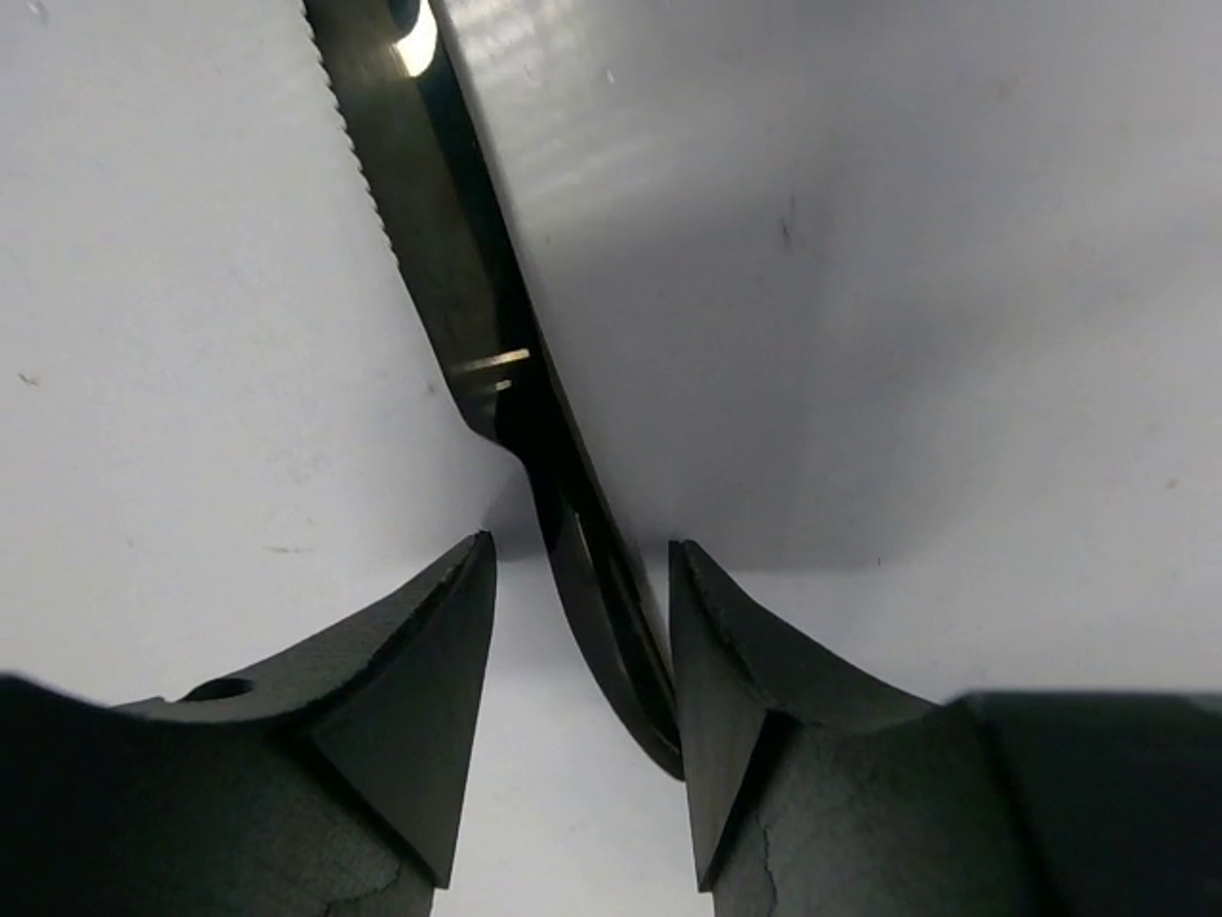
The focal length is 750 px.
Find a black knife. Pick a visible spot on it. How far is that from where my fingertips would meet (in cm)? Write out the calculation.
Where the fingertips would meet: at (578, 552), depth ≈ 14.9 cm
Black knife: at (409, 123), depth ≈ 11.2 cm
Ahead = object depth − fingertip depth = 11.2 − 14.9 = -3.7 cm
Right of the fingertips ≈ -2.4 cm
Down from the fingertips ≈ -6.9 cm
Total distance = √(ahead² + right² + down²) = √((-3.7)² + (-2.4)² + (-6.9)²) = 8.2 cm
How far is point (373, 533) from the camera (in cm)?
15.5
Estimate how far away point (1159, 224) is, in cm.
11.2
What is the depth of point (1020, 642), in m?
0.158
